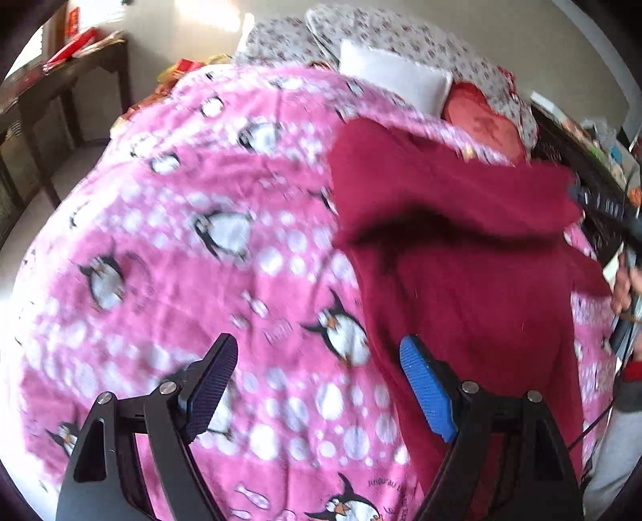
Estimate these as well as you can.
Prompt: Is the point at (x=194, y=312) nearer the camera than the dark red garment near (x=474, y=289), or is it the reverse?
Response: The point at (x=194, y=312).

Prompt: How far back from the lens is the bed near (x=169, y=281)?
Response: Approx. 16.3 centimetres.

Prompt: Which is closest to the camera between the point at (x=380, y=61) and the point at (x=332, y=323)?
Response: The point at (x=332, y=323).

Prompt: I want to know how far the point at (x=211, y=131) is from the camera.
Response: Approx. 25.5 centimetres.

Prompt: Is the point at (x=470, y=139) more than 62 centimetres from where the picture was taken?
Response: No.

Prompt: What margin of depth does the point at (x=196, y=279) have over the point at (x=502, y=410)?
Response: Approx. 11.7 centimetres.

